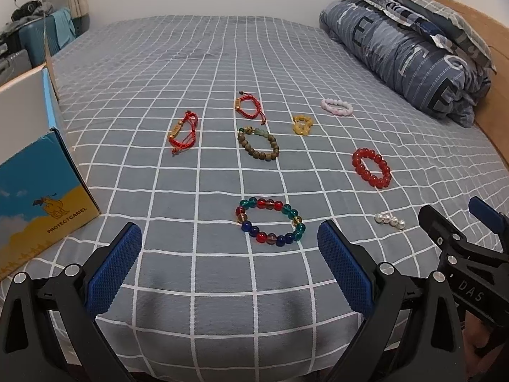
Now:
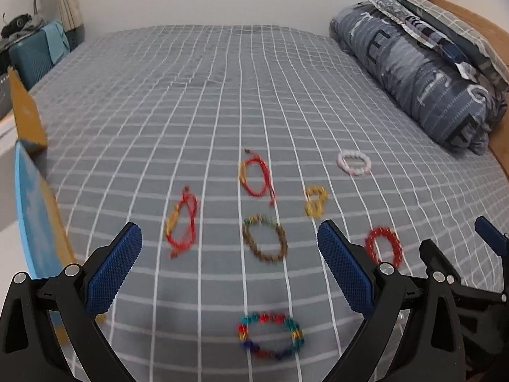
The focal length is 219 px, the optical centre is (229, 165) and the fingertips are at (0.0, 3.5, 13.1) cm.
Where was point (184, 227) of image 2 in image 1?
[186, 134]
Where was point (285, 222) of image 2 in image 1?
[275, 134]
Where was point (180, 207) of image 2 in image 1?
[183, 122]
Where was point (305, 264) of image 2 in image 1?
[297, 167]
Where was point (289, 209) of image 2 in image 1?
[279, 128]
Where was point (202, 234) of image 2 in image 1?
[201, 139]
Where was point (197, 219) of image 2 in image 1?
[198, 130]
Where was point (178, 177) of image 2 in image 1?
[181, 107]
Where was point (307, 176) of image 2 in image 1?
[294, 111]
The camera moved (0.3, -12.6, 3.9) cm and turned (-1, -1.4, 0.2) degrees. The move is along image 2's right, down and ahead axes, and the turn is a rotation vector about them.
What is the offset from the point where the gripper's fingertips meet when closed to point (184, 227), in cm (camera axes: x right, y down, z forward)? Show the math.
In image 1: (186, 134)
Lens distortion: small
Without the rotation = (186, 134) rotated by (1, 1.4, -0.2) degrees = (191, 130)
Shift in y = 130 − 227 = -97 px
Pixels from centre = 130 − 165 = -35 px
Depth = (focal length × move down − pixels from centre × move ahead) / shift = (219 × (-12.6) − (-35) × 3.9) / (-97) = (-2759.4 − (-136.5)) / (-97) = -2622.9 / (-97) = 27.0 cm
Right of the camera ≈ -5.8 cm
Down from the camera ≈ 7.9 cm
Offset = (right, down, depth) − fingertips = (-5.8, 7.9, 27.0) − (0.0, 3.5, 13.1) = (-5.8, 4.4, 13.9) cm
If I closed now, would that point be between the fingertips? no
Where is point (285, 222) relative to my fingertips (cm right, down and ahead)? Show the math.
In image 1: (275, 134)
Lens distortion: small
Without the rotation = (275, 134) rotated by (1, 1.4, -0.2) degrees = (281, 130)
Shift in y = 130 − 222 = -92 px
Pixels from centre = 130 − 165 = -35 px
Depth = (focal length × move down − pixels from centre × move ahead) / shift = (219 × (-12.6) − (-35) × 3.9) / (-92) = (-2759.4 − (-136.5)) / (-92) = -2622.9 / (-92) = 28.5 cm
Right of the camera ≈ 7.6 cm
Down from the camera ≈ 7.7 cm
Offset = (right, down, depth) − fingertips = (7.6, 7.7, 28.5) − (0.0, 3.5, 13.1) = (7.6, 4.2, 15.4) cm
If I closed now, would that point be between the fingertips? no
